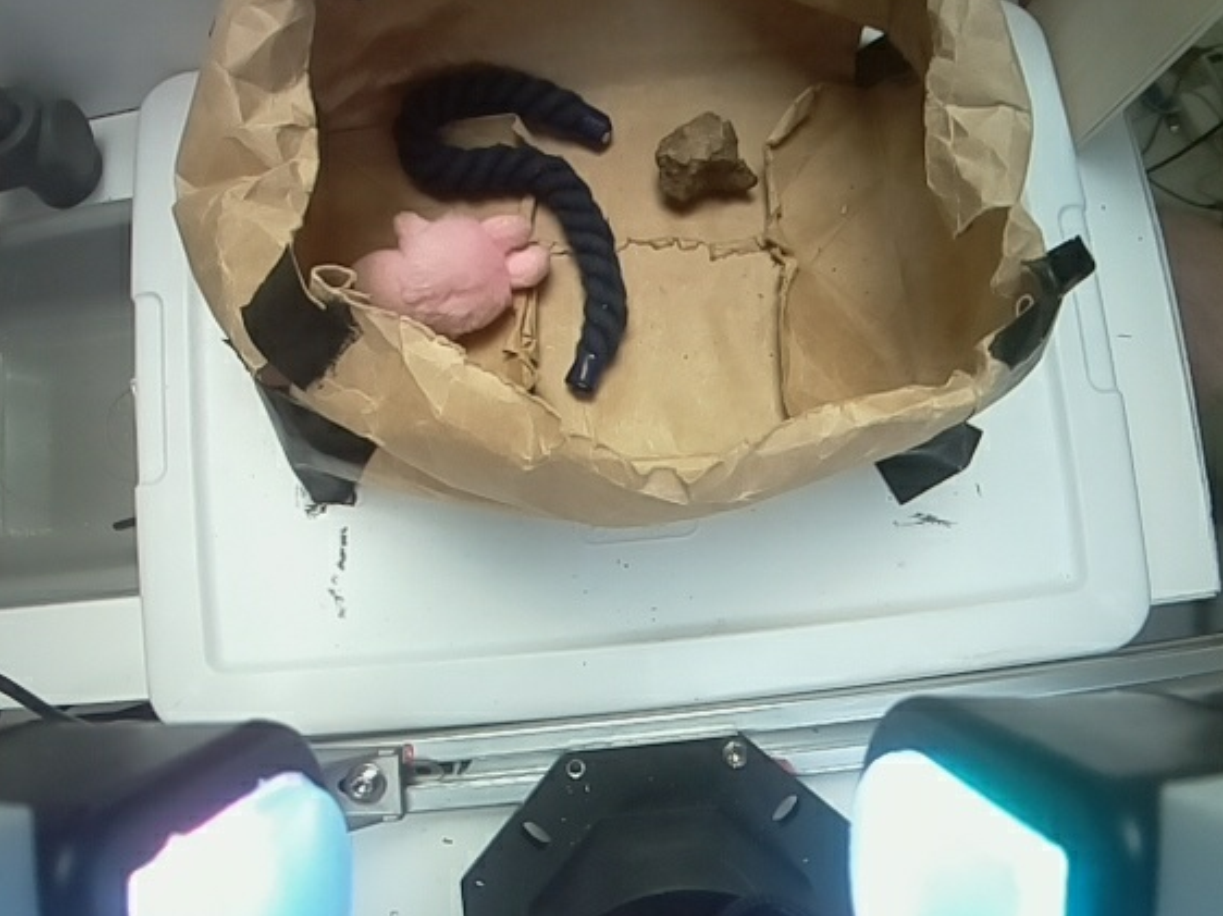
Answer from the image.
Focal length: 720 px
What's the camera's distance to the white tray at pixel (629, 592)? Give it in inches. 11.3 in
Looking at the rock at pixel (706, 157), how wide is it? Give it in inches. 1.3 in
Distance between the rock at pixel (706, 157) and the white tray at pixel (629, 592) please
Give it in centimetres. 17.1 cm
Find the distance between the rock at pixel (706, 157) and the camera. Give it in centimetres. 27.1 cm
